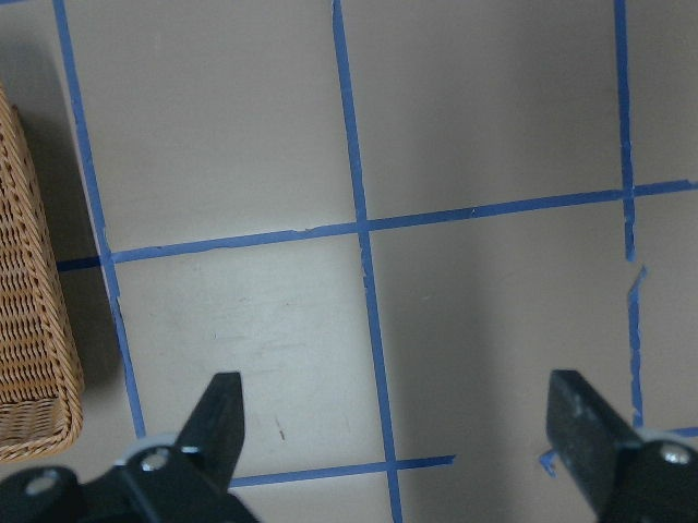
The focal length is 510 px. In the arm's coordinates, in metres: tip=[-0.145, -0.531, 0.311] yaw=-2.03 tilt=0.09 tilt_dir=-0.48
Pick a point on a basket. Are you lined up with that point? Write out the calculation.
Basket: at (41, 386)
Spot straight below the gripper: (378, 261)
Offset right in the picture ~ -0.311 m
Offset up in the picture ~ -0.111 m
Picture right, in the arm's axes = (cos(yaw), sin(yaw)) = (cos(-2.03), sin(-2.03)) = (-0.443, -0.896)
Picture up, in the arm's axes = (-sin(yaw), cos(yaw)) = (0.896, -0.443)
Move = offset right * picture right + offset up * picture up = -0.311 * (-0.443, -0.896) + (-0.111) * (0.896, -0.443) = (0.038, 0.328) m
Goal = tip + move = (-0.145, -0.531) + (0.038, 0.328) = (-0.107, -0.203) m
Length of the move = sqrt(0.038**2 + 0.328**2) = 0.330 m
Lined up (within 0.02 m)? 0.330 >= 0.02, so no
